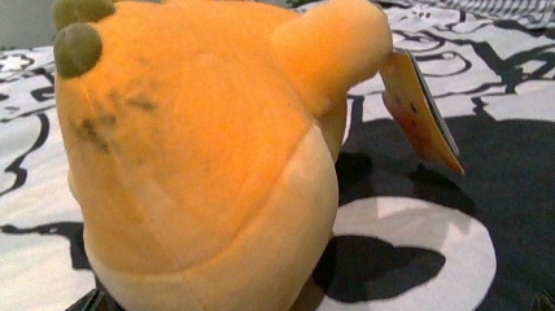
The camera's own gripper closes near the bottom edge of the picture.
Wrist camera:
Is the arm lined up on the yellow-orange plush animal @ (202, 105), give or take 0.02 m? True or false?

False

